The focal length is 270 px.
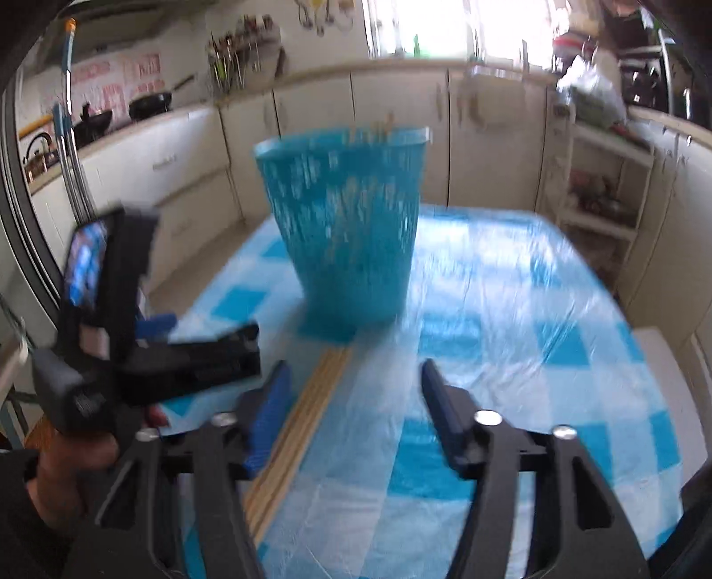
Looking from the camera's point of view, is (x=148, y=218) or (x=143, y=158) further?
(x=143, y=158)

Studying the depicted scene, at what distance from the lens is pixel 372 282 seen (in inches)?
7.99

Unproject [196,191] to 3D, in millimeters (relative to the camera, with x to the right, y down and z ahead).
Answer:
(-770, -517, 1085)

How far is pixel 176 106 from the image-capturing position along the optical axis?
1.183 m

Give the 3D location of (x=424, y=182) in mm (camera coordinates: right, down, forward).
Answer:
(276, -463, 1001)

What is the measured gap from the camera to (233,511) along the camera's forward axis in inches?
1.64

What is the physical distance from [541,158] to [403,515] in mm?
1105

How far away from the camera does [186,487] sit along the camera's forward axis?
0.132 metres

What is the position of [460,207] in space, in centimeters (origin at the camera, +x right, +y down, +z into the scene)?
(42.4, -36.6, 100.7)

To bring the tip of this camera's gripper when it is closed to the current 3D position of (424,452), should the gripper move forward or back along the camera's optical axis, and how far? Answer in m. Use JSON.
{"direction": "forward", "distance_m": 0.025}

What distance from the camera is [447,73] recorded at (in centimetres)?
67.5

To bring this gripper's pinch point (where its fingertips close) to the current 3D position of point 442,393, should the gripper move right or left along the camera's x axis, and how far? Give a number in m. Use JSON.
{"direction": "right", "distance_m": 0.030}

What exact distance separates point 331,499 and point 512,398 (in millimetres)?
147

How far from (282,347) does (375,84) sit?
101.9cm

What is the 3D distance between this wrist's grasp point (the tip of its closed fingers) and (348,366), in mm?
90

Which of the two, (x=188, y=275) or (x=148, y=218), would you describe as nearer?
(x=148, y=218)

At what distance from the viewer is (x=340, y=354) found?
22.6cm

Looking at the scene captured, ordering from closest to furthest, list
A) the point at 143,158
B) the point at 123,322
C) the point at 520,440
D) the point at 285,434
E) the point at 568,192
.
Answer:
the point at 520,440 < the point at 123,322 < the point at 285,434 < the point at 568,192 < the point at 143,158

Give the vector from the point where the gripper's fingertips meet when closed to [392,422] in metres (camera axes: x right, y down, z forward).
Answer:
(0.024, 0.049, 0.046)

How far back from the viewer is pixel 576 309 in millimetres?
225

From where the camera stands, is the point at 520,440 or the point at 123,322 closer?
the point at 520,440

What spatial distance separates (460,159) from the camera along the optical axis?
0.877 meters

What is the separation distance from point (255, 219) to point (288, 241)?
1418 mm

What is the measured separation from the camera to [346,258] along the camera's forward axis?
7.18 inches

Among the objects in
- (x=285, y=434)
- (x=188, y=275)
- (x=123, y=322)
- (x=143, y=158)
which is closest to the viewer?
(x=123, y=322)

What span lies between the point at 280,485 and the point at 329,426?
5.5 centimetres

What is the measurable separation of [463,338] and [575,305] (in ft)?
0.491
